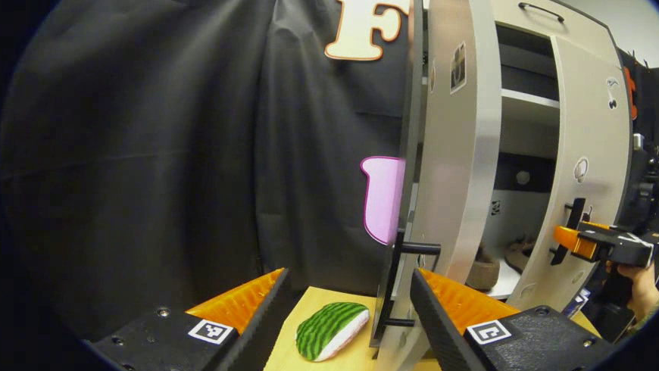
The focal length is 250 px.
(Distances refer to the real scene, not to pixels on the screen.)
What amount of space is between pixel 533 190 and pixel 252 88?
2.811ft

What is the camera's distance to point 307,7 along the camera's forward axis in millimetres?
585

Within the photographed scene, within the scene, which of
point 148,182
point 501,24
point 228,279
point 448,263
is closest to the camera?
point 448,263

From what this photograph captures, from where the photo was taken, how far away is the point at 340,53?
59.4 centimetres

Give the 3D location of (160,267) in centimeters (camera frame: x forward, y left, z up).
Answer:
(38.2, 35.2, -19.7)

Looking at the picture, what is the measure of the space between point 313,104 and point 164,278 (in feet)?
2.036

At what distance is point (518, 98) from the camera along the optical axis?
0.283 m

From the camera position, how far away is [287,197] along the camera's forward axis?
0.703 meters

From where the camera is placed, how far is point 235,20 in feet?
1.505

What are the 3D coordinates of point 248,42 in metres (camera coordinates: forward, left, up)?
(0.533, 0.237, 0.437)

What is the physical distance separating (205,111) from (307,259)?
1.887ft

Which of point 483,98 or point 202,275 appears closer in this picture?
point 483,98

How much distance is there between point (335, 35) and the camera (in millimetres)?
587

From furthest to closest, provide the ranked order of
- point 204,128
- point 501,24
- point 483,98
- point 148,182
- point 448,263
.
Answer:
point 204,128, point 148,182, point 501,24, point 448,263, point 483,98

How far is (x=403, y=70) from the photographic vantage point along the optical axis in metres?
0.558

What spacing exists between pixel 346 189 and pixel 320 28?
564 mm

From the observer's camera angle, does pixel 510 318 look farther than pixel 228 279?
No

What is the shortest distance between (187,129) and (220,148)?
0.110m

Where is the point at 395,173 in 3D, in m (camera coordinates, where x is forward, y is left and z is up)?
(0.607, -0.169, 0.033)

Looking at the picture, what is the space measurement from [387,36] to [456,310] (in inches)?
28.34

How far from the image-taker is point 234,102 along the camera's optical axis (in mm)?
548

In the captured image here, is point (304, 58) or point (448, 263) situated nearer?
point (448, 263)

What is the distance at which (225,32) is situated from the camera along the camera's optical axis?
0.446 meters
